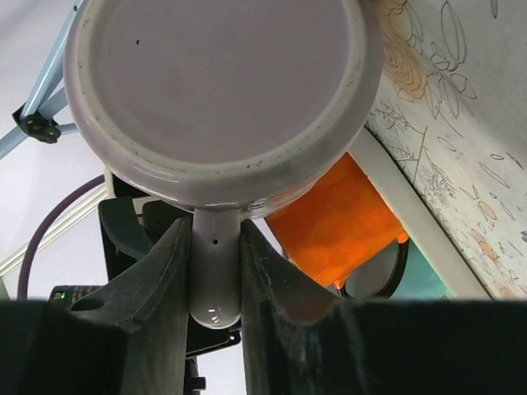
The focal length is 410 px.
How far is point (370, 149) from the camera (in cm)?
25.5
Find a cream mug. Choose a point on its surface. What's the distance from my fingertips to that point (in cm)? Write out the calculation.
Where the fingertips would meet: pixel (215, 223), depth ≈ 14.9 cm
Cream mug: pixel (223, 59), depth ≈ 12.6 cm
Forward = object depth - fingertip depth = 12.6 - 14.9 = -2.3 cm
Right of the fingertips ≈ 0.3 cm
Down from the fingertips ≈ -5.3 cm
Straight-line distance = √(forward² + right² + down²) = √((-2.3)² + 0.3² + (-5.3)²) = 5.8 cm
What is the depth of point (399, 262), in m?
0.297
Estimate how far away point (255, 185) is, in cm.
11.9
